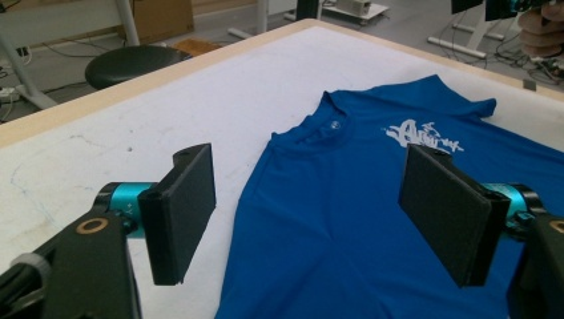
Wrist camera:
Which has the larger distance to the camera, the point at [274, 52] or the point at [45, 169]? The point at [274, 52], it's more distant.
Depth reading at the point at [242, 286] in meters? Maybe 0.207 m.
How far is the point at [160, 213] from where the picture was taken in meters? Somewhere near 0.068 m.
